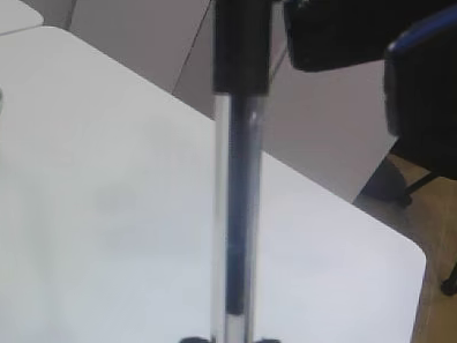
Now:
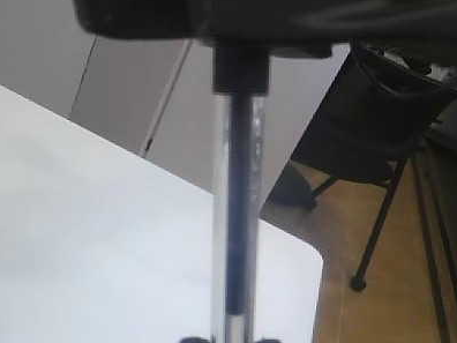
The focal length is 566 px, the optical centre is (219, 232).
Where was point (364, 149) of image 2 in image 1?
out of view
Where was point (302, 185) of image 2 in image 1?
[398, 180]
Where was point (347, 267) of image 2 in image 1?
[439, 269]
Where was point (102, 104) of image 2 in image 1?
[202, 86]
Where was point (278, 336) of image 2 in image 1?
[377, 333]
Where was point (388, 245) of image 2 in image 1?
out of view
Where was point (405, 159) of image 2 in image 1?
out of view
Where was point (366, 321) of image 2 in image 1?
[455, 327]
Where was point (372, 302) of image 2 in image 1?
out of view
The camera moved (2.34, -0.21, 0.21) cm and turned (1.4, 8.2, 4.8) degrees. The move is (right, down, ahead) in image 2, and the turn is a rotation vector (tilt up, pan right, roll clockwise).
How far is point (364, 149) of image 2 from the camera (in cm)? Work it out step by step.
Same point in image 1: out of view, so can't triangulate
Estimated depth ~ 196.6 cm
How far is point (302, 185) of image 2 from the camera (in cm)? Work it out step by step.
Same point in image 1: (398, 180)
Lens distortion: small
Without the rotation = (398, 180) rotated by (-1.4, -8.2, -4.8) degrees = (308, 184)
Parallax in x = 308 - 302 = 6 px, too small to triangulate
Estimated depth ~ 278.5 cm
